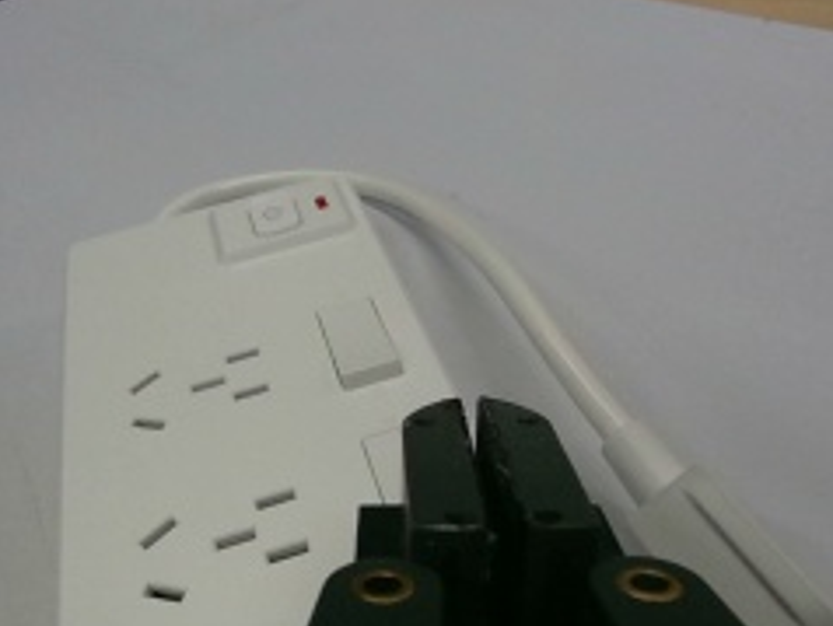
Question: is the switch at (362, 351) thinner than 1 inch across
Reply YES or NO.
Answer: YES

